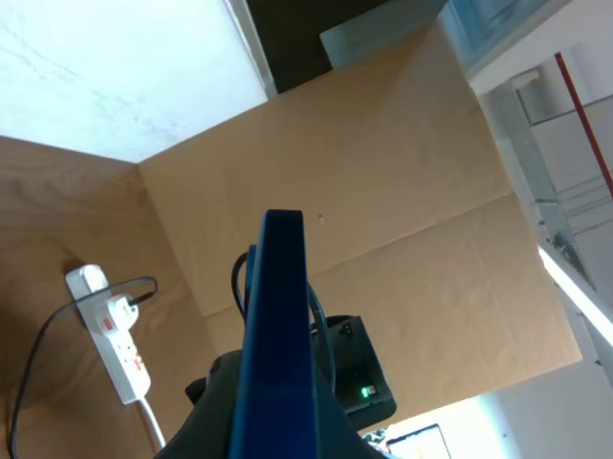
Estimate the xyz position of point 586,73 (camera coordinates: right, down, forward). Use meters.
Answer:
(1.651, -0.926, 2.564)

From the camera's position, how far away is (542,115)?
9.202ft

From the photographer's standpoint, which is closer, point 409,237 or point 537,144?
point 409,237

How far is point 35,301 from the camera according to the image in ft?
1.587

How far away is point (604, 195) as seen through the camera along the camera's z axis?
2.720 metres

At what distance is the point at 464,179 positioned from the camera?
91.6cm

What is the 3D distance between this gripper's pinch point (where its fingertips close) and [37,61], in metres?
0.482

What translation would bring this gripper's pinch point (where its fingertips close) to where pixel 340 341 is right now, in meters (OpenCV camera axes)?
(0.030, 0.039, 0.179)

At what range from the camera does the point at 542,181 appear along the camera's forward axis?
286.3 cm

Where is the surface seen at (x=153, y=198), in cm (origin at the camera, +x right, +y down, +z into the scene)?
(-36.8, -7.5, 97.3)

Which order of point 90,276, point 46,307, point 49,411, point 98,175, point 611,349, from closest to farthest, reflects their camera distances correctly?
point 49,411 < point 46,307 < point 90,276 < point 98,175 < point 611,349

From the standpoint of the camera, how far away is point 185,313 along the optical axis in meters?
0.912

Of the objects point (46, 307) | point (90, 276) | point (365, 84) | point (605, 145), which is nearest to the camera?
point (46, 307)

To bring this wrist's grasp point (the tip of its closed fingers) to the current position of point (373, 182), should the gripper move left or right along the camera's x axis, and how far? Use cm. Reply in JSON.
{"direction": "right", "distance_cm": 15.4}

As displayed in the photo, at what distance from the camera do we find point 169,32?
1.587 ft

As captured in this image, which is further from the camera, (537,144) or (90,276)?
(537,144)

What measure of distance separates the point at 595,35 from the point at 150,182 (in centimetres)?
274.2

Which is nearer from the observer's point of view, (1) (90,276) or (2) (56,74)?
(2) (56,74)

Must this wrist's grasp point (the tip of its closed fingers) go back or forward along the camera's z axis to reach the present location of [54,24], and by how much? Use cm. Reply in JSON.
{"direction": "forward", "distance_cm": 28.4}

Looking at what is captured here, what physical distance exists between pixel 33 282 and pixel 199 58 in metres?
0.379

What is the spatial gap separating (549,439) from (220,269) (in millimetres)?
3252

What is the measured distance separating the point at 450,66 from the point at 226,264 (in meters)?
0.655

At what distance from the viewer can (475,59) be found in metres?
2.564

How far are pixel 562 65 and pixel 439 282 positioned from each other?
92.81 inches

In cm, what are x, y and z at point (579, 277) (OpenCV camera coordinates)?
(171.7, 30.4, 274.0)

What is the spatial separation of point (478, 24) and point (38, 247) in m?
3.127

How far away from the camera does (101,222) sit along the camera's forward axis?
71.5 cm
